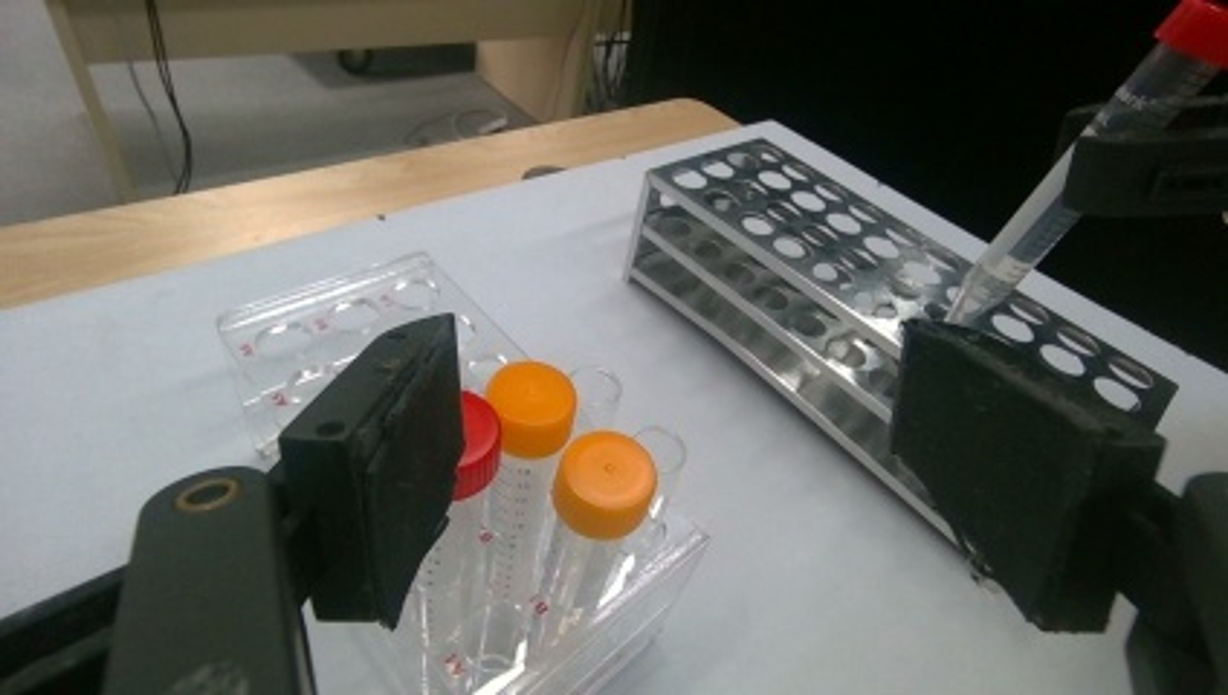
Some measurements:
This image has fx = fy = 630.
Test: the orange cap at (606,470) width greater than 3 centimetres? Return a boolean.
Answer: False
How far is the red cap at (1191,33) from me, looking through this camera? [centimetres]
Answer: 16.3 centimetres
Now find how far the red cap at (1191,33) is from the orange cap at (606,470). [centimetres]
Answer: 18.9 centimetres
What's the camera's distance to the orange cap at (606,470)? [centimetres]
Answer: 13.0 centimetres
